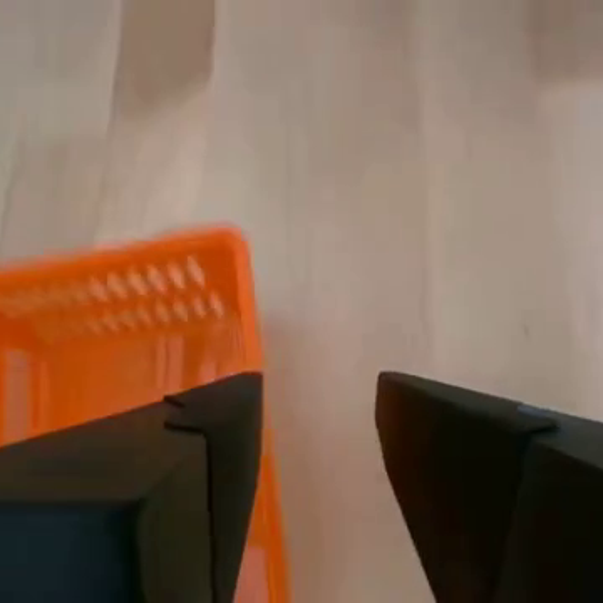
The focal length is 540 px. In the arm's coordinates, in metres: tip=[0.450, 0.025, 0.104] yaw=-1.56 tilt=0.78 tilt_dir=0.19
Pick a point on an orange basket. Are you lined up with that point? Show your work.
Orange basket: pixel (82, 319)
Spot straight below the gripper: (349, 467)
Gap right in the image: about -0.107 m
Gap up in the image: about 0.059 m
Image right, in the arm's axes = (cos(yaw), sin(yaw)) = (cos(-1.56), sin(-1.56)) = (0.011, -1.000)
Image up, in the arm's axes = (-sin(yaw), cos(yaw)) = (1.000, 0.011)
Move = gap right * image right + gap up * image up = -0.107 * (0.011, -1.000) + 0.059 * (1.000, 0.011) = (0.058, 0.108) m
Target = tip + move = (0.450, 0.025) + (0.058, 0.108) = (0.508, 0.133) m
Distance to move = sqrt(0.058^2 + 0.108^2) = 0.123 m
Lined up (within 0.02 m)? 0.123 >= 0.02, so no
